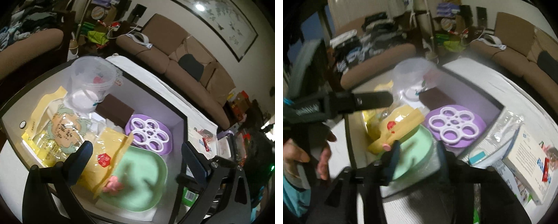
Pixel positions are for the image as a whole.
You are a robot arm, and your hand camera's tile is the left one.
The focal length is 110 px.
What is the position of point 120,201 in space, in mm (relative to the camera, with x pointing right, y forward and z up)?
(-31, 145, -173)

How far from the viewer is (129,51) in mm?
927

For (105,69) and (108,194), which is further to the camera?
(105,69)

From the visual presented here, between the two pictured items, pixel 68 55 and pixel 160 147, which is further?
pixel 68 55

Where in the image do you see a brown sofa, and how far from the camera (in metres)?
(180, 56), 1.197 metres

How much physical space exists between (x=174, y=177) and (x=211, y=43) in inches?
74.30

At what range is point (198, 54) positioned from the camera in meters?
1.12

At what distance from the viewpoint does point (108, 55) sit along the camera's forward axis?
1.08 meters

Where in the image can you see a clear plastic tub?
(91,81)

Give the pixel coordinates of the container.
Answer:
(155, 93)

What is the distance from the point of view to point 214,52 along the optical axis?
1.16 metres

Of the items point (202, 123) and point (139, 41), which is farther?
point (139, 41)

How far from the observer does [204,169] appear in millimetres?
59

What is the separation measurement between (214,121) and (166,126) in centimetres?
124.7

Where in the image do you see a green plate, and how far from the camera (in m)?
(143, 176), 0.185 m

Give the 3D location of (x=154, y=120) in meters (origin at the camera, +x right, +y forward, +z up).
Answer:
(0.054, 0.315, -0.030)

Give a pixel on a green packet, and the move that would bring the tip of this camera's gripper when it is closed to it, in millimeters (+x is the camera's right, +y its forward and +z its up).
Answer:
[189, 195], offset (169, 95, -232)

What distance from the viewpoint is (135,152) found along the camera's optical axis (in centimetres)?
21.2

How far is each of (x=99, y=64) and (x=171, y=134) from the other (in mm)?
278

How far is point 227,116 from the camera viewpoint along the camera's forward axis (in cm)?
125.5

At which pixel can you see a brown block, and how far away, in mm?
(115, 108), 290 mm

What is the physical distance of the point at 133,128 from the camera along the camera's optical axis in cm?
26.0

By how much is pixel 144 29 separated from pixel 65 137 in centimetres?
165.6
